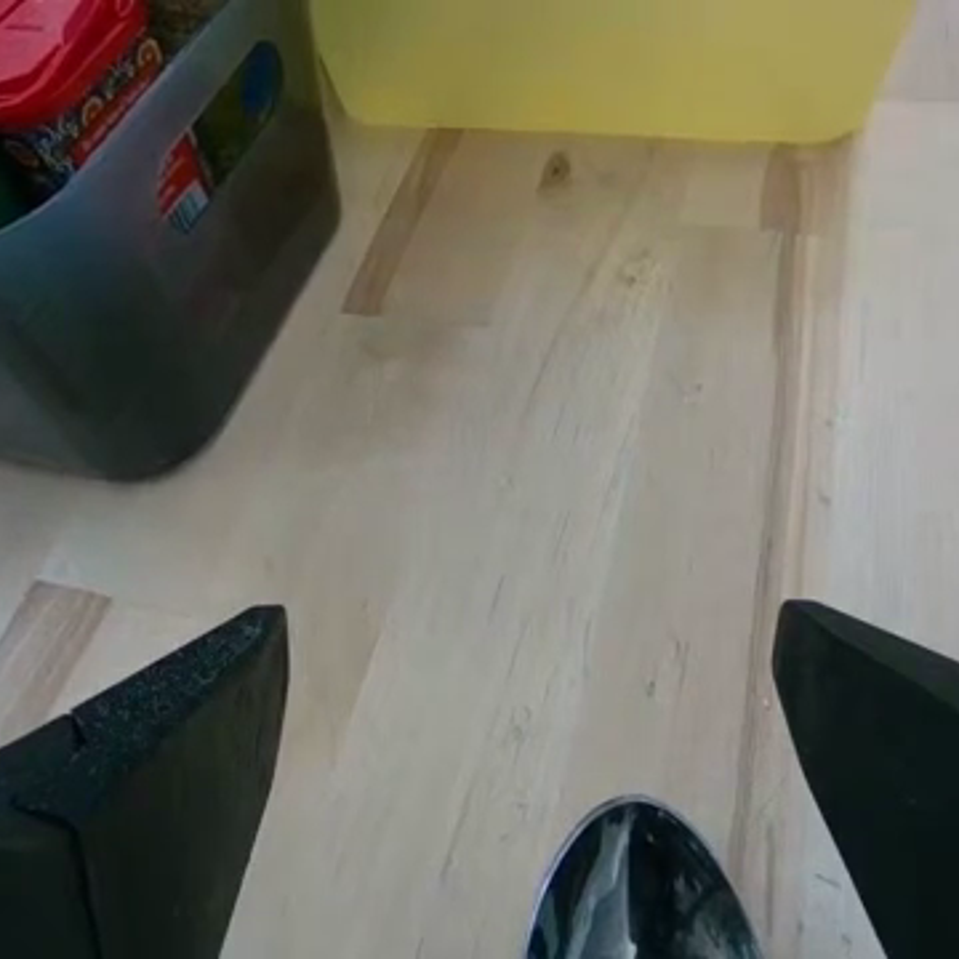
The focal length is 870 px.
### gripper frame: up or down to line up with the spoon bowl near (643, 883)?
down

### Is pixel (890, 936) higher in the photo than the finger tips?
no

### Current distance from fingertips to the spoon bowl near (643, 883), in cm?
4.9 cm

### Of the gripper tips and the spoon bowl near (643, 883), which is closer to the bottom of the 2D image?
the spoon bowl near (643, 883)

